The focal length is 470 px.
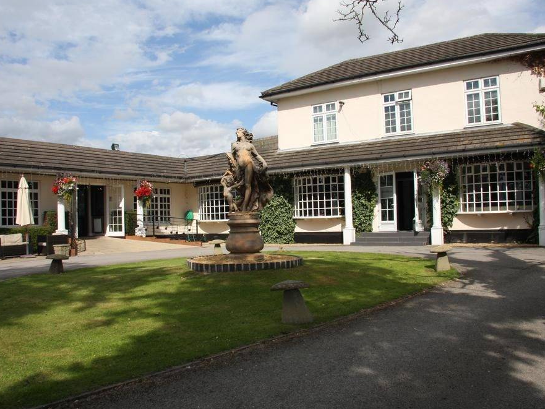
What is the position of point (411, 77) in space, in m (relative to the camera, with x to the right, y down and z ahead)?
(5.69, -5.21, 19.27)

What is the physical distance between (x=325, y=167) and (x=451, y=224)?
17.7 ft

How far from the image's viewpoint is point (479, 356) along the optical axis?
4788mm

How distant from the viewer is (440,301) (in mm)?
7303

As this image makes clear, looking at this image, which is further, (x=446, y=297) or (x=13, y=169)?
(x=13, y=169)

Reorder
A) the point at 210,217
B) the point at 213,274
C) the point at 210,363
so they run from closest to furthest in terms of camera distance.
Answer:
the point at 210,363 → the point at 213,274 → the point at 210,217

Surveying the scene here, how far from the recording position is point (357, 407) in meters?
3.68

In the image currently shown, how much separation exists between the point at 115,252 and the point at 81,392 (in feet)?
48.8

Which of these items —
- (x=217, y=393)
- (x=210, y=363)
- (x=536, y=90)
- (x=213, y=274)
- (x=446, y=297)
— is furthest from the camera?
(x=536, y=90)

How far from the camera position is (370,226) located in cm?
1965

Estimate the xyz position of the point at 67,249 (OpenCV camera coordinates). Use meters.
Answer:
(-6.09, 1.32, 13.83)

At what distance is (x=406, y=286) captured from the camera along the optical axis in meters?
8.38

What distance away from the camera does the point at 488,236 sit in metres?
17.2

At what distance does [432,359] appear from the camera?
186 inches

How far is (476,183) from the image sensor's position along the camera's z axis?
1745cm

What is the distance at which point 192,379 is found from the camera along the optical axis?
172 inches

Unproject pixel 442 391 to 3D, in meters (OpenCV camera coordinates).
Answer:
(1.44, 1.58, 3.96)

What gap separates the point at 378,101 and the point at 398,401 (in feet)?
58.0

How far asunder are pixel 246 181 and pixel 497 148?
941cm

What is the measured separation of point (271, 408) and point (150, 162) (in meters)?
22.3

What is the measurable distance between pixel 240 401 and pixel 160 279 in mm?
5908

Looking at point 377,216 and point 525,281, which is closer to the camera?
point 525,281

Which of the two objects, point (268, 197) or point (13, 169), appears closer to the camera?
point (268, 197)
